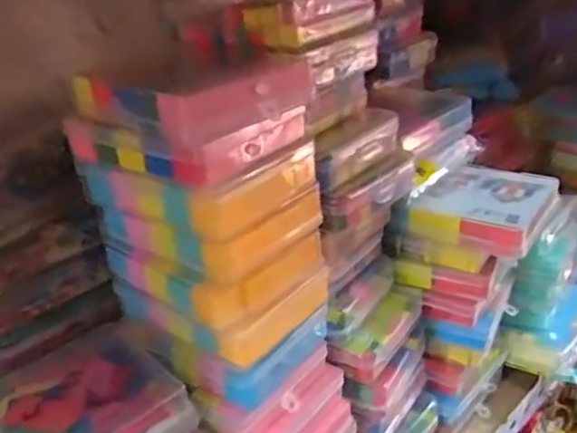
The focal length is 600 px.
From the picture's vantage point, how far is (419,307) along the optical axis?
46.0cm

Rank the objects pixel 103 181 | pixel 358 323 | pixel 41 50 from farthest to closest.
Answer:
pixel 41 50, pixel 358 323, pixel 103 181

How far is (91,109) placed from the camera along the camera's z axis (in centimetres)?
31.6

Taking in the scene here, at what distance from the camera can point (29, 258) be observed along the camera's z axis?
38.3 cm

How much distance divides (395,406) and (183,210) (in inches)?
9.05

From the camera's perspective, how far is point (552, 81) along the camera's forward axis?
0.764m

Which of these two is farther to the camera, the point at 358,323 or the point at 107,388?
the point at 358,323

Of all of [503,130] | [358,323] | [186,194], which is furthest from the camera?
[503,130]

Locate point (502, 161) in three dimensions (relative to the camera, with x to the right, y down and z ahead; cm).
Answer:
(25.5, -6.5, 71.6)

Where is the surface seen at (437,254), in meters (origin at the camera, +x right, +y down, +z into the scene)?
(0.112, 0.029, 0.454)

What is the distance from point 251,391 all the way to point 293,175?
0.123m

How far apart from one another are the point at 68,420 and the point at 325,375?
0.524ft

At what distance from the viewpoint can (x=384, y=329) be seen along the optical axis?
429mm

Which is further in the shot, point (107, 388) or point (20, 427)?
point (107, 388)

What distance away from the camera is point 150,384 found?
1.133 ft

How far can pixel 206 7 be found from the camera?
35.8 cm

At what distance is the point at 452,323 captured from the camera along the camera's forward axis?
0.462 metres

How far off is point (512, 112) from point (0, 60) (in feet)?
1.734

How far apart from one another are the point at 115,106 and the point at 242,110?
6.7 cm

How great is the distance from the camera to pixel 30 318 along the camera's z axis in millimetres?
391

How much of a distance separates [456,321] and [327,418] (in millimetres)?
132

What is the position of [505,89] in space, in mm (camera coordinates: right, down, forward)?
(270, -158, 747)

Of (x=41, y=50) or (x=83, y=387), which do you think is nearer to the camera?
(x=83, y=387)
